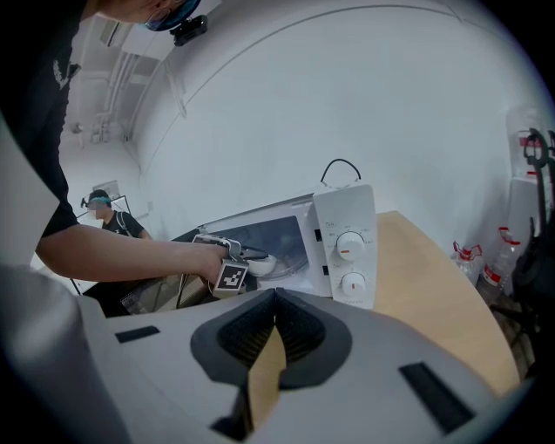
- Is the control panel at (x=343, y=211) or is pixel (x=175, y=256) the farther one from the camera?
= pixel (x=175, y=256)
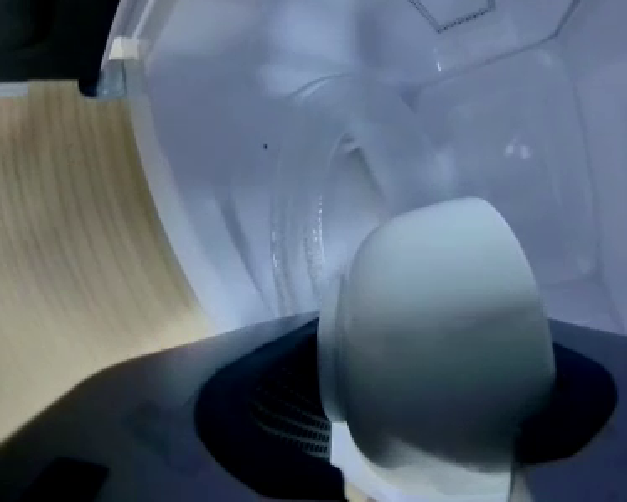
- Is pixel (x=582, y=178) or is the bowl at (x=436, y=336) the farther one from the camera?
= pixel (x=582, y=178)
